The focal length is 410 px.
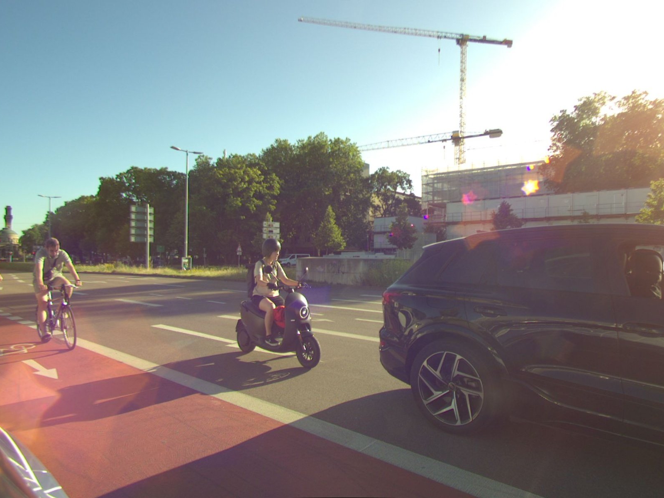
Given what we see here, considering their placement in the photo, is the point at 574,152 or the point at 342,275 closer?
the point at 342,275

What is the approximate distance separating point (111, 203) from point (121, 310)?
261 ft

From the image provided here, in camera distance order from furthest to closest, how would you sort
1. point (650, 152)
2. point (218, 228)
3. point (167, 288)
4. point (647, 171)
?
point (218, 228) → point (647, 171) → point (650, 152) → point (167, 288)

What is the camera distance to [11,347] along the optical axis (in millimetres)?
7113

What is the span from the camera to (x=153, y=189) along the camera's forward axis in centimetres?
7601

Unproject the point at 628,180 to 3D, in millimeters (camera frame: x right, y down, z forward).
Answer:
(34153, -7662, 46551)

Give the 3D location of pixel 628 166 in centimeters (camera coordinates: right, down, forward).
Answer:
(3904, -1054, 5308)

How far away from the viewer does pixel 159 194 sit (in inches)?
3038

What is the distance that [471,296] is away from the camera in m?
3.30

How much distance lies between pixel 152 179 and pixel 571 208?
6715cm

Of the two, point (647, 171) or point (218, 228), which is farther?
point (218, 228)

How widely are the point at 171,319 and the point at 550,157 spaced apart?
64.3 meters

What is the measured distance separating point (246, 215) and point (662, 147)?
5709cm

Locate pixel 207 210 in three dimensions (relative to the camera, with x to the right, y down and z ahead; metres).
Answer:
(-21.60, -6.51, 72.72)

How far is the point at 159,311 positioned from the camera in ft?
37.0

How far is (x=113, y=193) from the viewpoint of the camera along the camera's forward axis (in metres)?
81.0

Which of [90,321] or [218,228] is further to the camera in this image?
[218,228]

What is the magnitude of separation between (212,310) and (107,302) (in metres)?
4.54

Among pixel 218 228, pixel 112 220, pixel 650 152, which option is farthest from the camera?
pixel 112 220

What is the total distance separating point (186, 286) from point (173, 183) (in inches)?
2545

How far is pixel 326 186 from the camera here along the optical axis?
7954 cm

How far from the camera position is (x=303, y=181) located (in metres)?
78.5

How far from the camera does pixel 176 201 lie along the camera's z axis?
76.6 m
